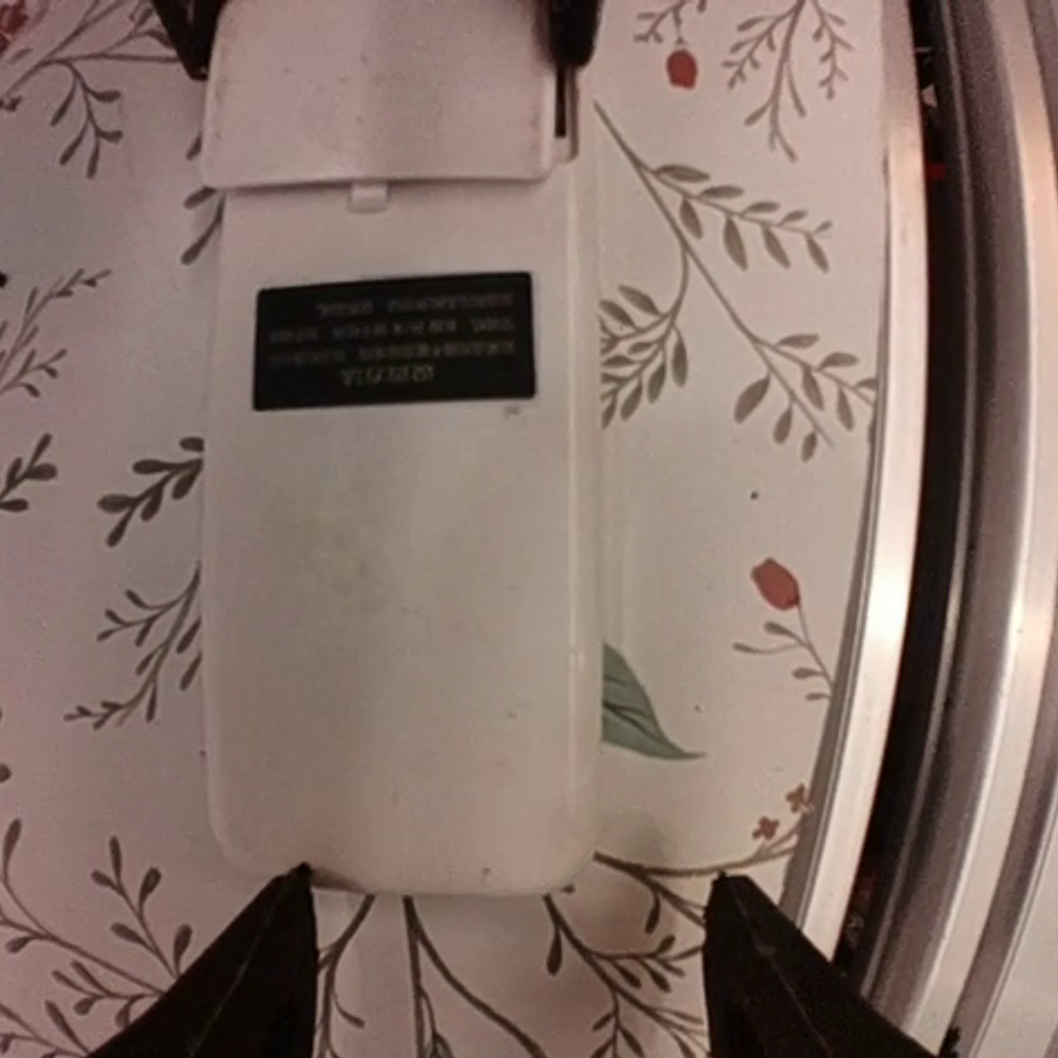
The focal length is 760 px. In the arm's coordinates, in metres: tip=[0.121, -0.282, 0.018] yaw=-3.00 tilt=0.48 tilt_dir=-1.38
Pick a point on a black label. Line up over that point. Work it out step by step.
Black label: at (430, 336)
Going straight down, the gripper lands at: (512, 912)
Offset right in the picture ≈ -0.009 m
Offset up in the picture ≈ 0.076 m
Picture right, in the arm's axes = (cos(yaw), sin(yaw)) = (cos(-3.00), sin(-3.00)) = (-0.990, -0.141)
Picture up, in the arm's axes = (-sin(yaw), cos(yaw)) = (0.141, -0.990)
Move = offset right · picture right + offset up · picture up = -0.009 · (-0.990, -0.141) + 0.076 · (0.141, -0.990) = (0.020, -0.074) m
New position = tip + move = (0.121, -0.282) + (0.020, -0.074) = (0.141, -0.356) m
Distance to move = √(0.020² + (-0.074)²) = 0.077 m
Lined up already (within 0.02 m)? 0.077 ≥ 0.02, so no
